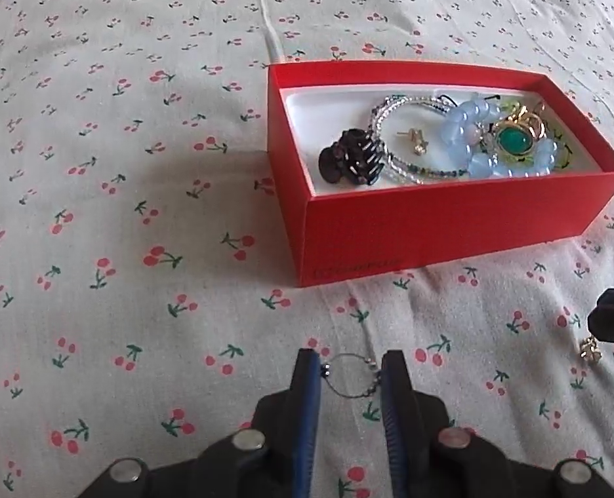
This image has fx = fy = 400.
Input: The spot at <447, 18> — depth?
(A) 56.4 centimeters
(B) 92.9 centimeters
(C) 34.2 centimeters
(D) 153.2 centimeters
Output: (C)
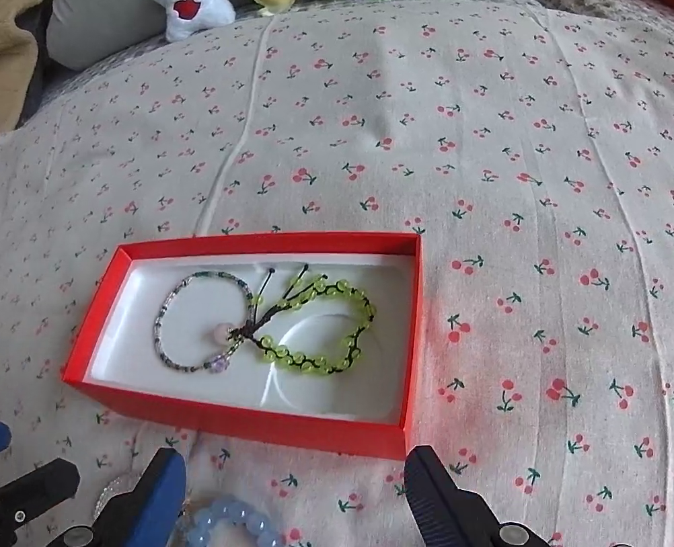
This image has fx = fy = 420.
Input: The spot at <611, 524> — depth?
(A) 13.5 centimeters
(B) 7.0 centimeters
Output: (A)
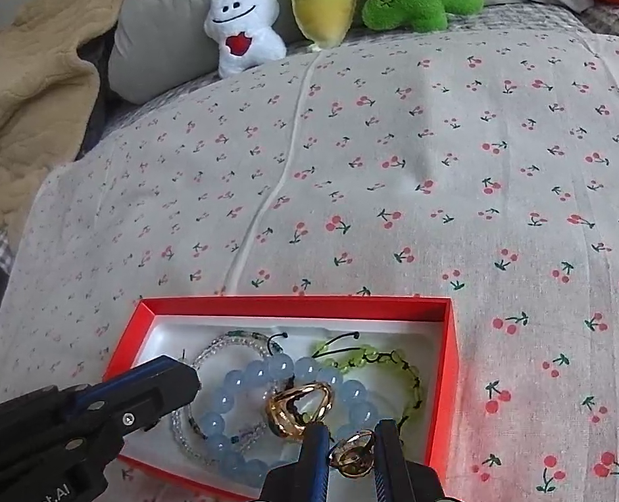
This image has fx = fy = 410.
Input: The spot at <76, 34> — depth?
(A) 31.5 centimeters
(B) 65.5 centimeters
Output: (B)
